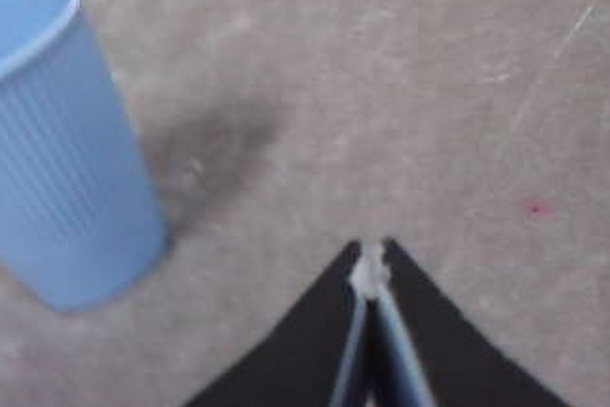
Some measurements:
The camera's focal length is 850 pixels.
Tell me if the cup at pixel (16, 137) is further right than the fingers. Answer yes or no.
no
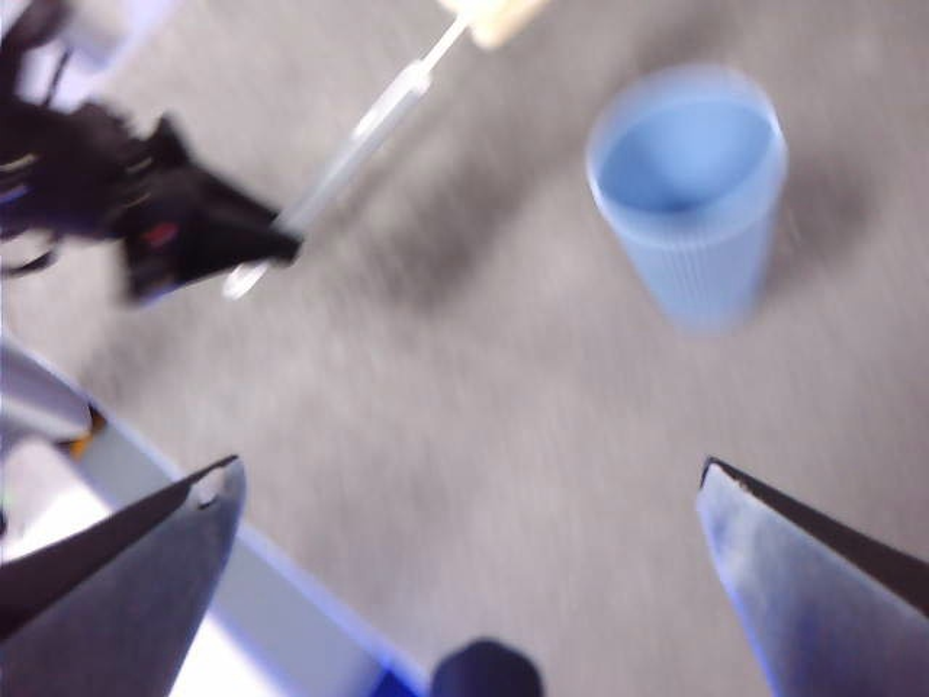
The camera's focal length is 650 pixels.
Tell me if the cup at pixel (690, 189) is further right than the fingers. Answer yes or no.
yes
